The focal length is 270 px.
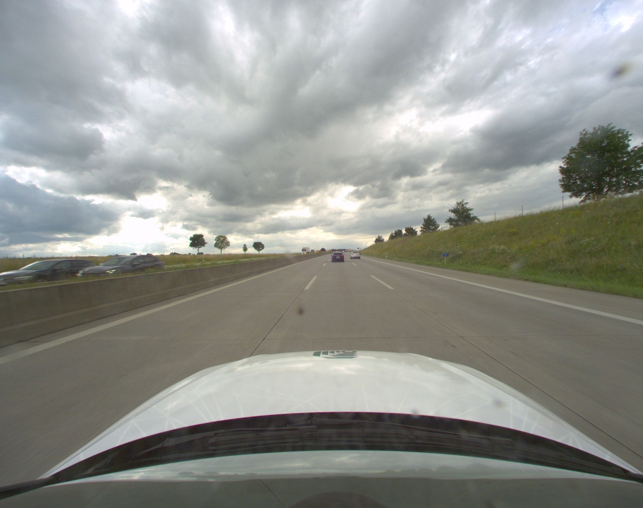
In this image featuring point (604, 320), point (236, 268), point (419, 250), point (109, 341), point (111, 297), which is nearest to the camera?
point (109, 341)

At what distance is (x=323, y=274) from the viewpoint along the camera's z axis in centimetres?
1720

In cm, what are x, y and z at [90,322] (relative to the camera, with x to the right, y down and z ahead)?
(-514, 151, 624)

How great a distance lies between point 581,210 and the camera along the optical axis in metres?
21.4

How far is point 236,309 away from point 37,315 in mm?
3693

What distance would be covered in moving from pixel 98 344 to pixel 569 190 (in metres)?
36.7

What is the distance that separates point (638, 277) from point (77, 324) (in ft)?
61.9

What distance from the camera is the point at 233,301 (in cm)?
844

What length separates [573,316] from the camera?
5713mm

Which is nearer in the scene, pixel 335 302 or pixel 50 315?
pixel 50 315

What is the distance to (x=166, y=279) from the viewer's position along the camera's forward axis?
9.45m

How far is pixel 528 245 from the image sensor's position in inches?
797

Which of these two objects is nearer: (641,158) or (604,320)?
(604,320)

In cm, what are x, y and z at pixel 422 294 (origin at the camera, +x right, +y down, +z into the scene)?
(343, 134, 895)

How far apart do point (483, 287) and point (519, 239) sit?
57.4 ft

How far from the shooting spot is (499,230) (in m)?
27.2

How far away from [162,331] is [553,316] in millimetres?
8139

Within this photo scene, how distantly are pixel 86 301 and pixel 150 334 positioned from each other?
2.52m

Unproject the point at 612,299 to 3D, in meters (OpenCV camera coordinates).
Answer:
(8.34, 1.28, 7.42)

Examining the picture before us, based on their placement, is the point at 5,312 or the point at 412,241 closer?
the point at 5,312

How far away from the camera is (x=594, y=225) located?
1736 centimetres

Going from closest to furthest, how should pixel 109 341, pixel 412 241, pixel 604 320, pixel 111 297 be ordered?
pixel 109 341, pixel 604 320, pixel 111 297, pixel 412 241

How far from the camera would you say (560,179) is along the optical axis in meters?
26.4
